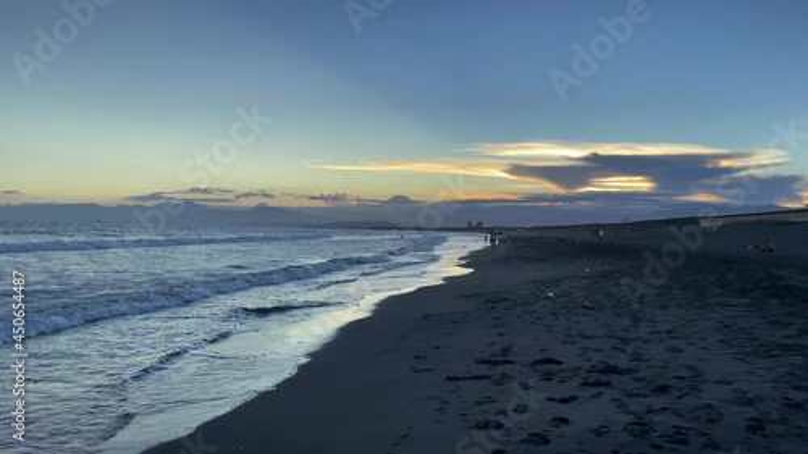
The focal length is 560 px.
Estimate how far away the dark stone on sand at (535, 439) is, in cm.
630.7
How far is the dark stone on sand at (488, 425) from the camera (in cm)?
687.1
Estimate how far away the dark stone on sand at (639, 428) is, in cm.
633.6
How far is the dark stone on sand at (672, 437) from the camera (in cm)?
602.1
